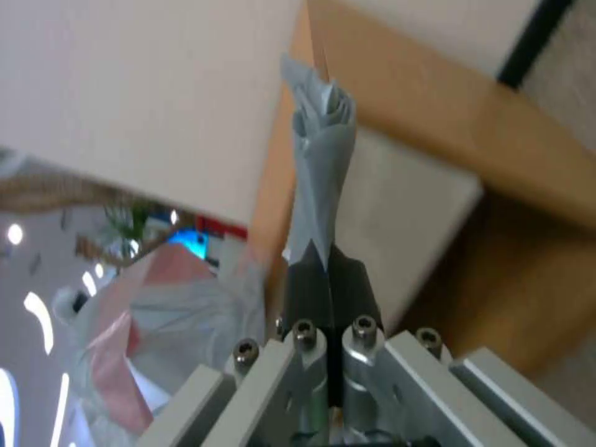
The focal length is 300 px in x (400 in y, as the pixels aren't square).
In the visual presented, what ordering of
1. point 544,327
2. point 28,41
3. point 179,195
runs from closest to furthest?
point 544,327 → point 28,41 → point 179,195

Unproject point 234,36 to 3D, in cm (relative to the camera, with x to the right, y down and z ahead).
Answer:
(-11.5, -24.5, 52.3)

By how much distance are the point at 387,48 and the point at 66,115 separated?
0.594 metres

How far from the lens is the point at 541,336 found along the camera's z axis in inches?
15.98

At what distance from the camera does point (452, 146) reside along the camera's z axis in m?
0.258

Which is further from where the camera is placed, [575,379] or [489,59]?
[489,59]

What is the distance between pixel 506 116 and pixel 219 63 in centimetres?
46.0

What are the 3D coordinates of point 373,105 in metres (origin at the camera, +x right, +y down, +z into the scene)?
(0.058, -0.072, 0.244)

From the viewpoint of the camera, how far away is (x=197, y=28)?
0.514 meters

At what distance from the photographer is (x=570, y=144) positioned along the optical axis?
436 millimetres

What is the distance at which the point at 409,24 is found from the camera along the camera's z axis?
1.739 feet

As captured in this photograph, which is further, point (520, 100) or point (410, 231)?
point (520, 100)

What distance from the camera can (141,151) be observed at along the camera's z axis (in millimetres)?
621

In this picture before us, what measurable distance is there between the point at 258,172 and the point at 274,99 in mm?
130

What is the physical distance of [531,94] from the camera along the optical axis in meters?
0.562

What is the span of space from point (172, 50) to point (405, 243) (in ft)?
1.532

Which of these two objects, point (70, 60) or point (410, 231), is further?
point (70, 60)

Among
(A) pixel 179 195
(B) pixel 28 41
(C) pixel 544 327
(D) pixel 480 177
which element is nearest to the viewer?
(D) pixel 480 177

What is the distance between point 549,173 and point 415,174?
0.165 metres

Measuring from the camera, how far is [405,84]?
1.052 feet

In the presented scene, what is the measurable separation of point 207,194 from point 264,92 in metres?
0.223

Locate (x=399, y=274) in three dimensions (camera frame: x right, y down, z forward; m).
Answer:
(0.110, 0.041, 0.339)

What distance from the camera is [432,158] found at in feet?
0.849
